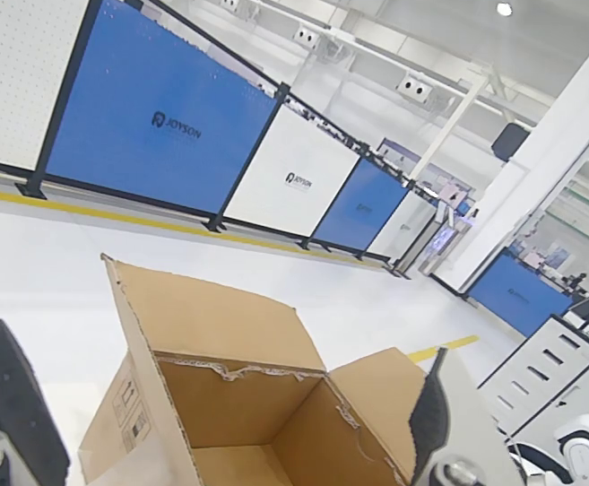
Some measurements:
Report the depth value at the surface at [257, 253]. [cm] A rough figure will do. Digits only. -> 359
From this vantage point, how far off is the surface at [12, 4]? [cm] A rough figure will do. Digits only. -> 181
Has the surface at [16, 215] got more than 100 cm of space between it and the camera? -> Yes.
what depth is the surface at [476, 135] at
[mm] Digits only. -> 8472
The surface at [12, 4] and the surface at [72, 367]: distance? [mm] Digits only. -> 1564
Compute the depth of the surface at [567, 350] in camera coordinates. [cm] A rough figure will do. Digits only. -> 275
